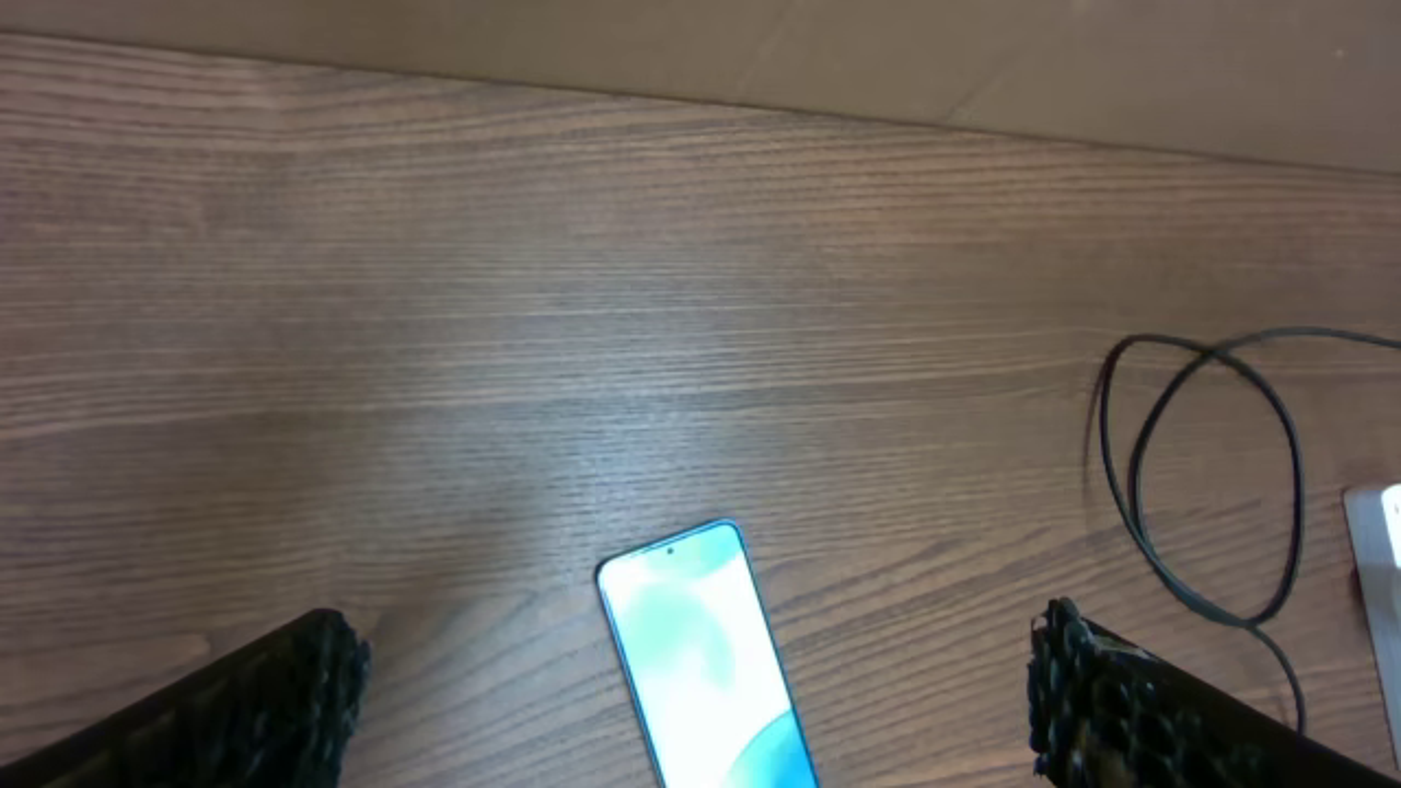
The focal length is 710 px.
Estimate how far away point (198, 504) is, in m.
0.295
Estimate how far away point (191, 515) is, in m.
0.294
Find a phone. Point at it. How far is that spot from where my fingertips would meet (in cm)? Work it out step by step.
Where the fingertips would meet: pixel (695, 647), depth: about 9.5 cm
Phone: pixel (679, 592), depth: about 34.7 cm
Ahead = object depth - fingertip depth = 34.7 - 9.5 = 25.2 cm
Right of the fingertips: about -1.0 cm
Down from the fingertips: about 6.2 cm
Total distance = sqrt(ahead^2 + right^2 + down^2) = sqrt(25.2^2 + (-1.0)^2 + 6.2^2) = 26.0 cm
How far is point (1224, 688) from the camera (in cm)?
46.7
